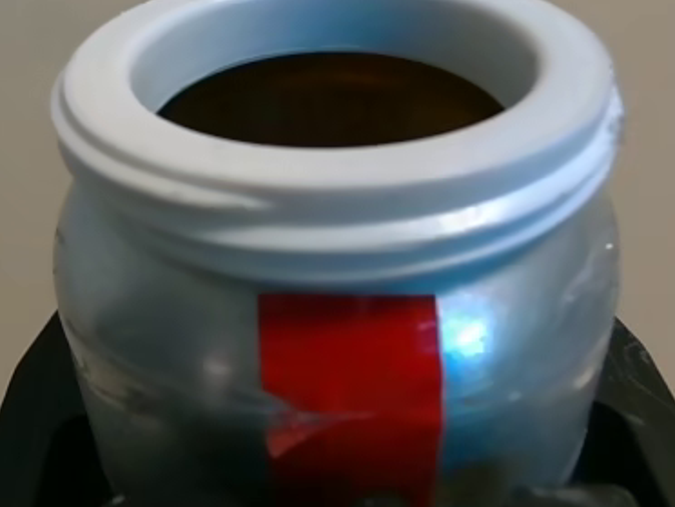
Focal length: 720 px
Prompt: what's the real distance point x=365, y=411 to point x=313, y=407
Response: 0.5 cm

Prompt: Let me know the depth of point x=385, y=244.
Response: 6.3 cm

Prompt: Point x=313, y=407 closer than 10 cm to the lens? Write 1 for yes and 0 for no.
Response: 1

Prompt: Looking at this photo, what's the depth of point x=249, y=320?
Response: 6.6 cm

Prompt: How far is point x=396, y=337 located from point x=296, y=484?
Response: 1.7 cm

Prompt: At what distance from the camera does point x=296, y=484 appear?
Response: 6.8 cm

Prompt: What's the z-distance of point x=396, y=337 from the camera?
Response: 6.7 cm

Prompt: So how far away from us is point x=365, y=411 in this picture?
Response: 6.6 cm

